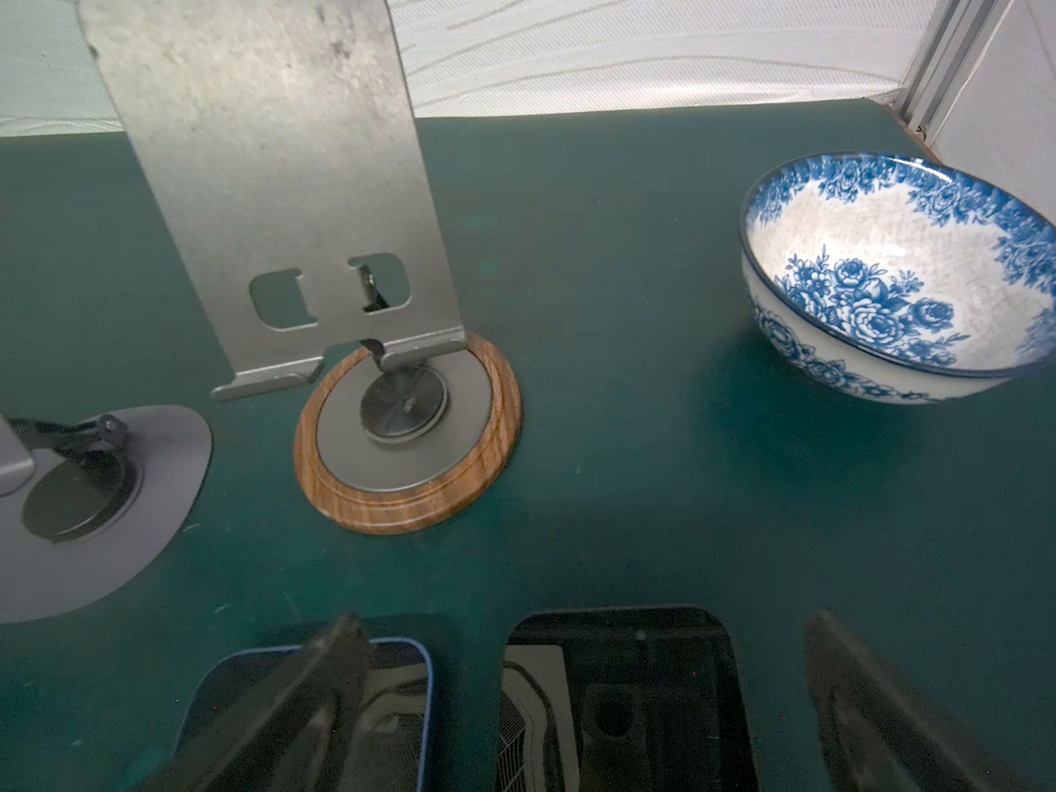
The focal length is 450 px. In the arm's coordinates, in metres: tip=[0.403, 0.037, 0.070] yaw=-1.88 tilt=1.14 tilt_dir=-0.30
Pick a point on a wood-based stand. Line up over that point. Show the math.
Wood-based stand: pixel (371, 513)
Where the gripper would land: (578, 680)
Gap right in the image: about -0.077 m
Gap up in the image: about 0.050 m
Image right, in the arm's axes = (cos(yaw), sin(yaw)) = (cos(-1.88), sin(-1.88)) = (-0.304, -0.953)
Image up, in the arm's axes = (-sin(yaw), cos(yaw)) = (0.953, -0.304)
Move = gap right * image right + gap up * image up = -0.077 * (-0.304, -0.953) + 0.050 * (0.953, -0.304) = (0.071, 0.058) m
Goal = tip + move = (0.403, 0.037) + (0.071, 0.058) = (0.474, 0.095) m
Length of the move = sqrt(0.071^2 + 0.058^2) = 0.092 m
Lined up already (within 0.02 m)? 0.092 >= 0.02, so no
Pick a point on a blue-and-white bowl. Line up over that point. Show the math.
Blue-and-white bowl: pixel (921, 290)
Where the gripper would land: (578, 680)
Gap right in the image: about 0.158 m
Gap up in the image: about 0.139 m
Image right, in the arm's axes = (cos(yaw), sin(yaw)) = (cos(-1.88), sin(-1.88)) = (-0.304, -0.953)
Image up, in the arm's axes = (-sin(yaw), cos(yaw)) = (0.953, -0.304)
Move = gap right * image right + gap up * image up = 0.158 * (-0.304, -0.953) + 0.139 * (0.953, -0.304) = (0.084, -0.193) m
Goal = tip + move = (0.403, 0.037) + (0.084, -0.193) = (0.487, -0.156) m
Length of the move = sqrt(0.084^2 + (-0.193)^2) = 0.210 m
Lined up already (within 0.02 m)? 0.210 >= 0.02, so no
